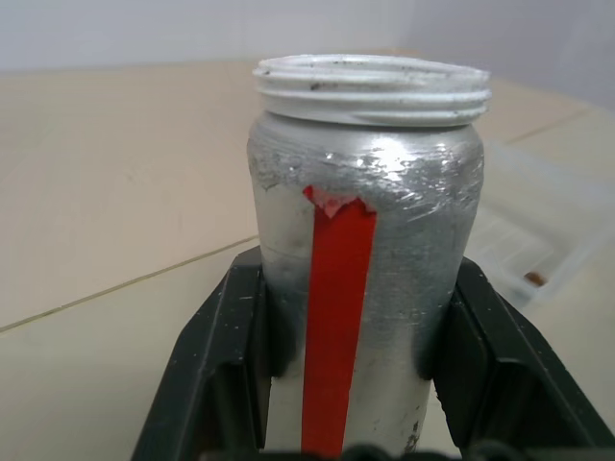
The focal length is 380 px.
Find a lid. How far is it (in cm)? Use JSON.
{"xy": [340, 88], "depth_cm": 5.8}
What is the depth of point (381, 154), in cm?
5.8
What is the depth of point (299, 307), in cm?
7.0
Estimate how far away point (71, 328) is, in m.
0.167
